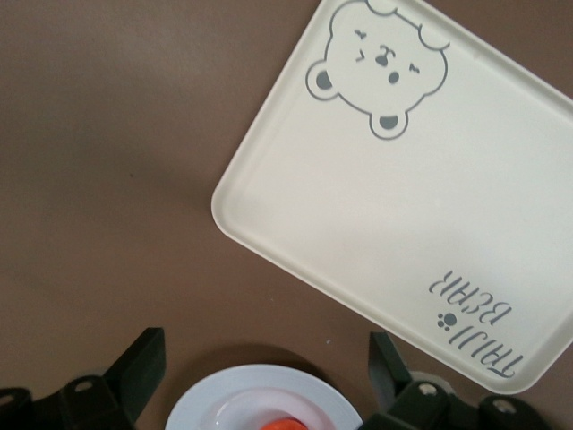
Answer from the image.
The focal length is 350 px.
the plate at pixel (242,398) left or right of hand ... left
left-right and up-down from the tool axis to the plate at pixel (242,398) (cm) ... left 4.0 and down 14.6
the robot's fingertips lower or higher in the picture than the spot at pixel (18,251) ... lower
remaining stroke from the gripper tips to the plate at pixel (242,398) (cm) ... 19.1
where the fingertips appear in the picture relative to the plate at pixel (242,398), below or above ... above
